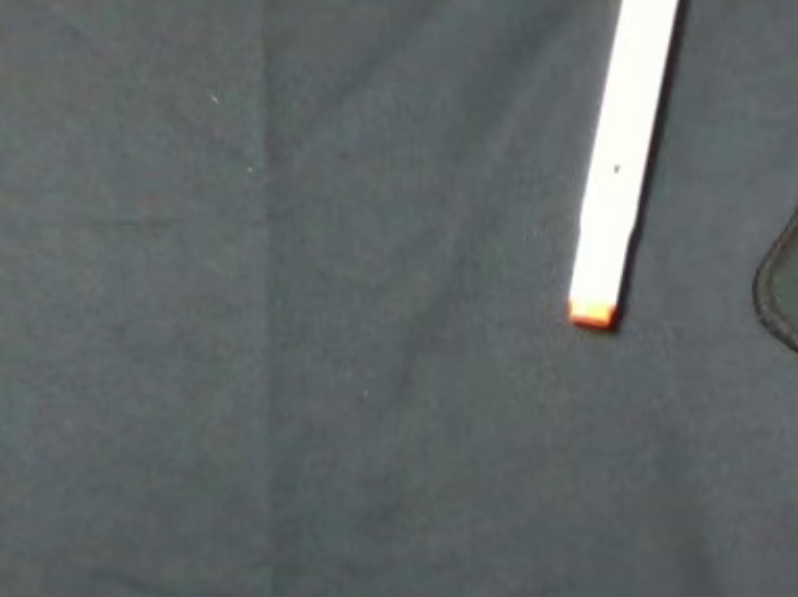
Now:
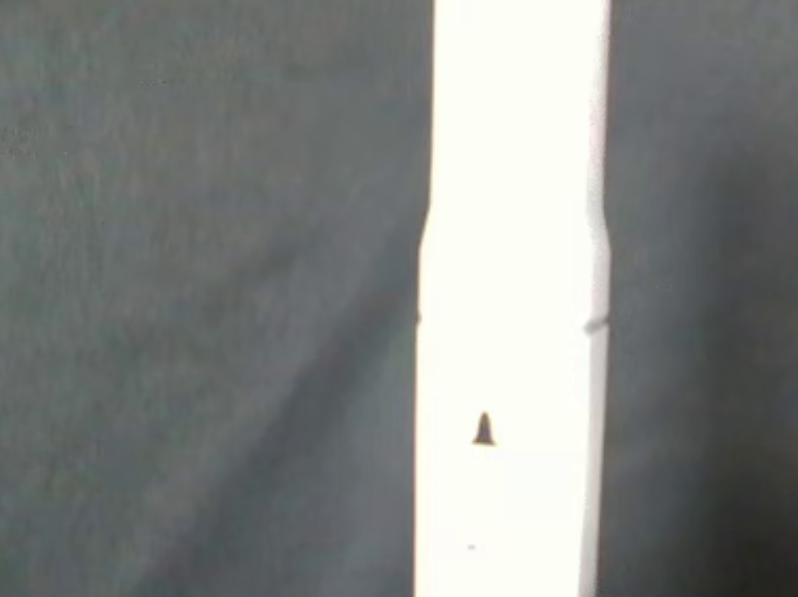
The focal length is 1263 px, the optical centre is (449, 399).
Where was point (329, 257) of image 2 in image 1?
out of view
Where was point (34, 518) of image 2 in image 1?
[320, 63]
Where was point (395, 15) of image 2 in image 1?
out of view
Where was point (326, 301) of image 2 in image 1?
out of view
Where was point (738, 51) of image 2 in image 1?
out of view
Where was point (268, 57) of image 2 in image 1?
out of view
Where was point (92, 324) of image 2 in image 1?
out of view
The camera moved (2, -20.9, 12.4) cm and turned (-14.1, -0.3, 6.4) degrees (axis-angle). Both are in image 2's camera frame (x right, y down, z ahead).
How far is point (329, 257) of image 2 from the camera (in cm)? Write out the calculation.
Same point in image 1: out of view, so can't triangulate
Estimated depth: about 21.8 cm
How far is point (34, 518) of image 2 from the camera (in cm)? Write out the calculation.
Same point in image 1: (320, 63)
Lens distortion: small
With the camera's turn undone = (320, 63) rotated by (14.1, 0.3, -6.4) degrees = (255, -281)
Shift in y = -281 - 518 = -799 px
Pixels from centre = -281 - 399 = -680 px
Depth = (focal length * move down - pixels from centre * move ahead) / shift = (1263 * (-20.9) - (-680) * 12.4) / (-799) = (-26396.7 - (-8432)) / (-799) = -17964.7 / (-799) = 22.5 cm
